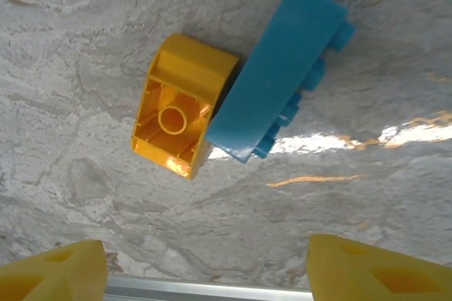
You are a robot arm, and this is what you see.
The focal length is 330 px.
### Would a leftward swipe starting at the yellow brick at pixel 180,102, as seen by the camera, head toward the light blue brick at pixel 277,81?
no

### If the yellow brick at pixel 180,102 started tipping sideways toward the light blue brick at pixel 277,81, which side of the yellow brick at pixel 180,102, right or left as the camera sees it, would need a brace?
right

